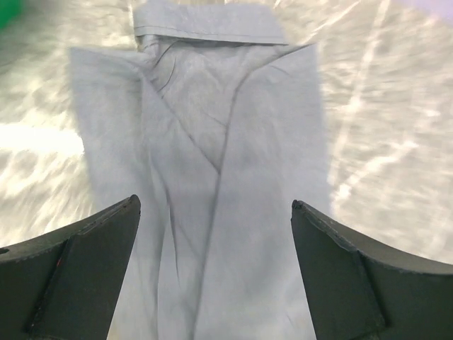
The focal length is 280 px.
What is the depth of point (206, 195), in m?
0.302
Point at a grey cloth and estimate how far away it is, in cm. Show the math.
Pixel: (219, 163)
Edges: (89, 175), (327, 166)
Size in the image = √((327 - 89)² + (175 - 166)²) = 238 px
Physical size ≈ 27.9 cm
Depth = focal length · physical size / size in the image = 280 · 27.9 / 238 = 32.8 cm
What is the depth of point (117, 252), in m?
0.121
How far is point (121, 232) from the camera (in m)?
0.124
